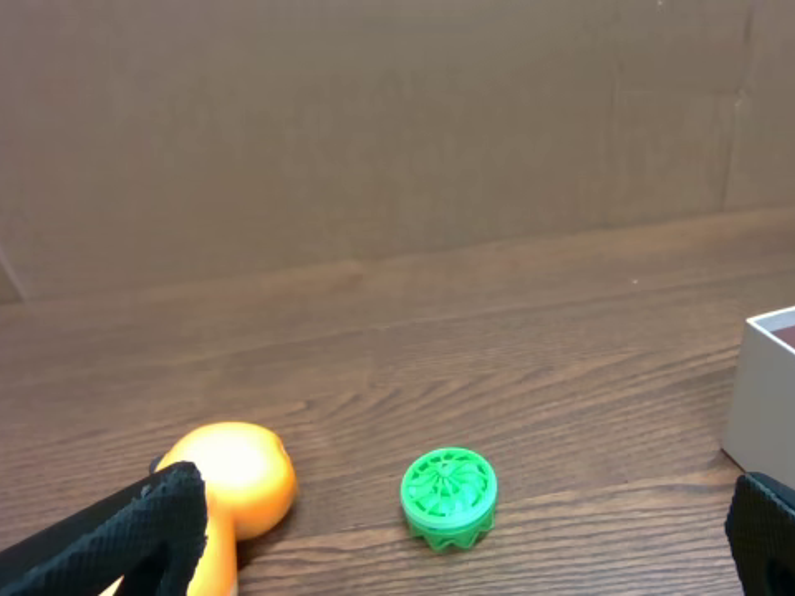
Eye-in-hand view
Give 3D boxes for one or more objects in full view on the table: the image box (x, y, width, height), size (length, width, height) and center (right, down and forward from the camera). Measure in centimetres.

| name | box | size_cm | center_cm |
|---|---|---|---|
| green plastic object | [401, 447, 96, 104] | [4.9, 4.8, 2.5] | [2.8, 11.0, 28.4] |

